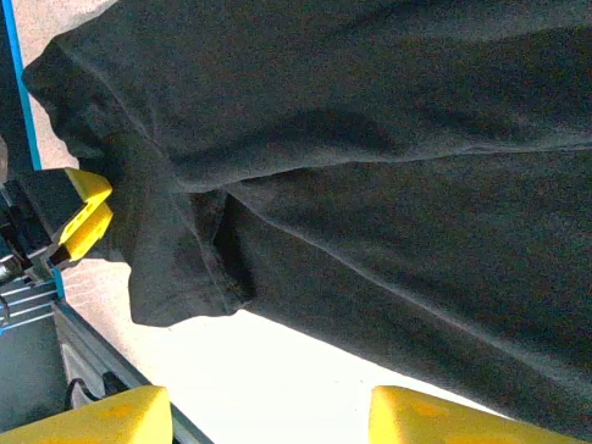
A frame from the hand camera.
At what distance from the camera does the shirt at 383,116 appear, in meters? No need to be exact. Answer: 0.21 meters.
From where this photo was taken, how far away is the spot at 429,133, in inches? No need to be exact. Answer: It's roughly 8 inches from the lens.
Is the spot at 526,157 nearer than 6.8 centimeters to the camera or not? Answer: no
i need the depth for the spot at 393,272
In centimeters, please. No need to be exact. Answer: Looks like 22 centimeters.
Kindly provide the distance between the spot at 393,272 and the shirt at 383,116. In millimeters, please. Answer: Roughly 68 millimeters in a straight line.
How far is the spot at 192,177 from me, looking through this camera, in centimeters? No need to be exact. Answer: 29 centimeters or so.
